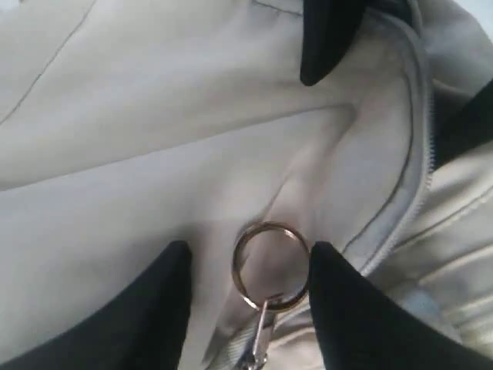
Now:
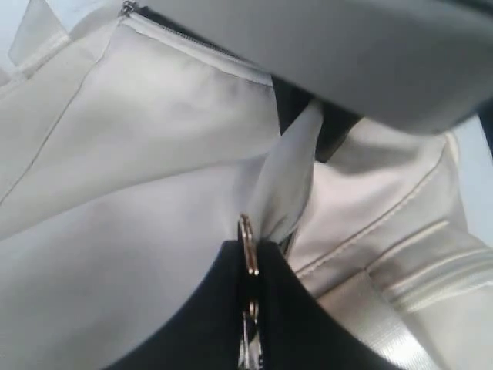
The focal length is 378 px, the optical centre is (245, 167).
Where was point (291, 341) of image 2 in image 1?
on the gripper
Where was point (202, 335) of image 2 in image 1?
on the gripper
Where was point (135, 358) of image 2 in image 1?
on the gripper
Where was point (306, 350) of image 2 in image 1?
on the gripper
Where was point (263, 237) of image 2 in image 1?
moved
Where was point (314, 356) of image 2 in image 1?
on the gripper
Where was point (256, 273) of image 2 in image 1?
on the gripper
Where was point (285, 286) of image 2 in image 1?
on the gripper
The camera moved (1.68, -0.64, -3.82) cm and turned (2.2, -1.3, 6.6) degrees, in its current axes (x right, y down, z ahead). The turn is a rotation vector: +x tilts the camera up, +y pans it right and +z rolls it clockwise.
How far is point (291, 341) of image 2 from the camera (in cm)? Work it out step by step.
In image 1: it moves with the camera, so can't triangulate
Depth ≈ 6.7 cm
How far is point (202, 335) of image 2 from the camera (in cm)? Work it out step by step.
In image 1: it moves with the camera, so can't triangulate
Depth ≈ 6.9 cm
